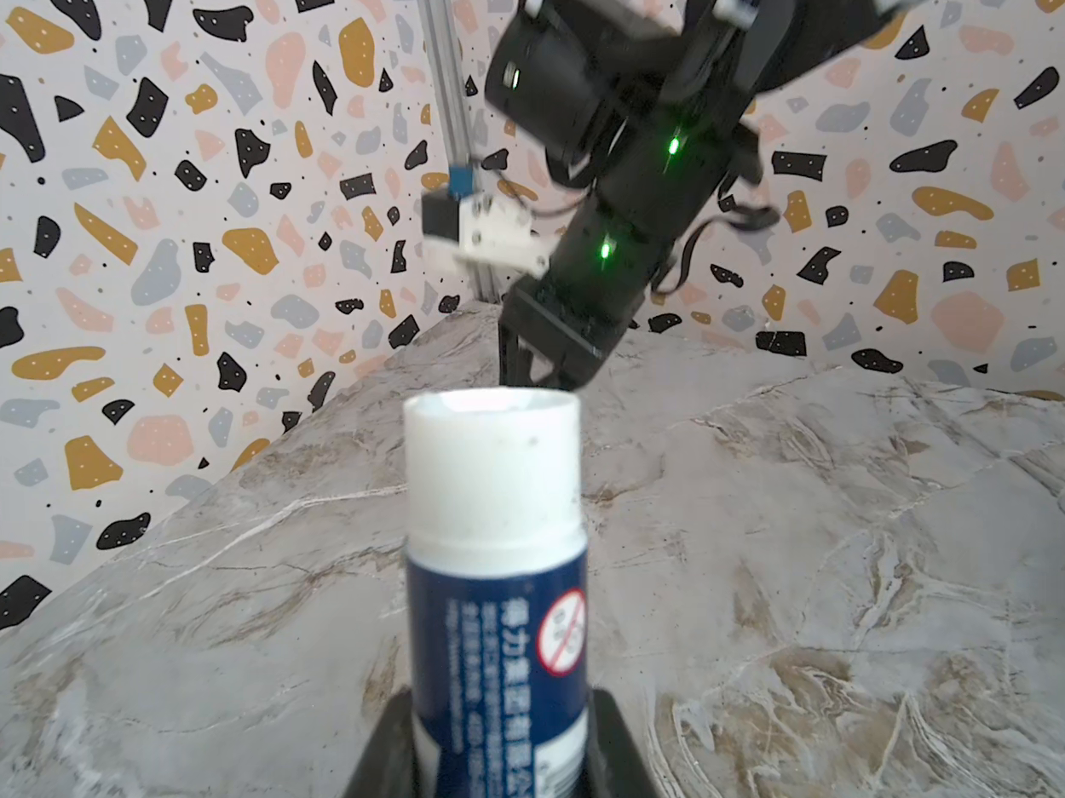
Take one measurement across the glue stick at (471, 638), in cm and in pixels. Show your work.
True span ≈ 2.2 cm
Opposite edges: (411, 640), (585, 637)
Apparent span = √((585 − 411)² + (640 − 637)²) = 174 px
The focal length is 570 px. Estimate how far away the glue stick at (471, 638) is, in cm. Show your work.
Depth = focal length × true span ÷ apparent span = 570 × 2.2 ÷ 174 = 7.2 cm
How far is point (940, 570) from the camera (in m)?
0.392
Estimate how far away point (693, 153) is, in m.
0.267
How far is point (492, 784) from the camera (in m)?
0.068
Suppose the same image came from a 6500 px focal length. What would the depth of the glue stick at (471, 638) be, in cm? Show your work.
Depth = focal length × true span ÷ apparent span = 6500 × 2.2 ÷ 174 = 82.2 cm
